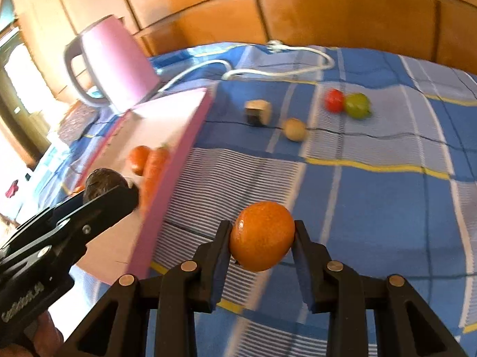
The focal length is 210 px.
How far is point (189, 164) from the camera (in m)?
0.251
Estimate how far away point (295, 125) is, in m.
0.230
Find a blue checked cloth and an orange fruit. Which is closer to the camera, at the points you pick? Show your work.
Blue checked cloth: pixel (424, 190), depth ≈ 15.8 cm
Orange fruit: pixel (262, 232), depth ≈ 9.8 cm
Depths: 9.8 < 15.8
Answer: orange fruit
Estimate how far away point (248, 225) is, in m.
0.101
